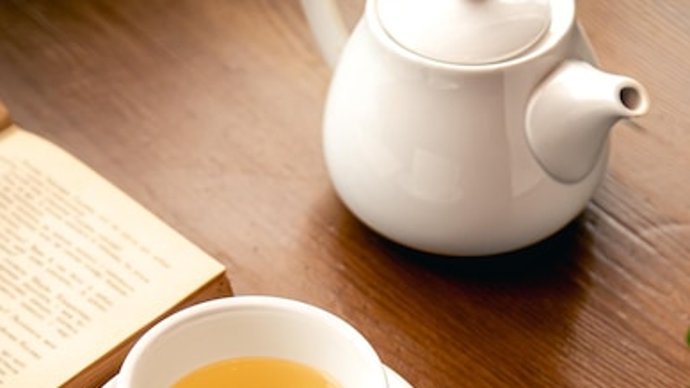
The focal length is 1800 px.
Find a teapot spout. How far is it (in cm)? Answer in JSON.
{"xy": [578, 116], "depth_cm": 73.8}
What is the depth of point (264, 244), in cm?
81.9
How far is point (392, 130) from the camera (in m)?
0.756
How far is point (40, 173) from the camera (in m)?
0.827
